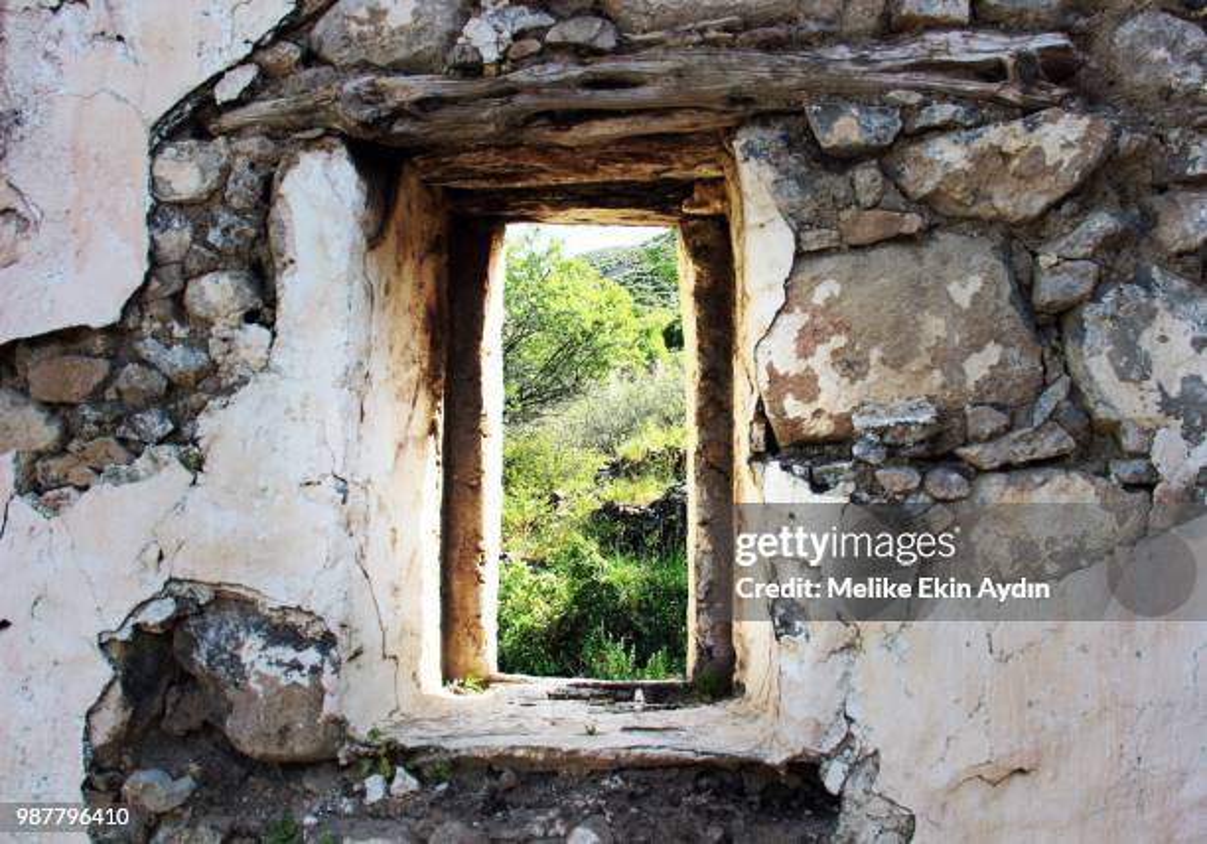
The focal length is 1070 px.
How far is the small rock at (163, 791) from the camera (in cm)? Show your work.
Edge pixels: (124, 782), (191, 796)
Physical span ≈ 14.3 cm
Apparent span = √((191 − 124)² + (796 − 782)²) = 68 px
Depth = focal length × physical span ÷ apparent span = 1070 × 14.3 ÷ 68 = 225.0 cm
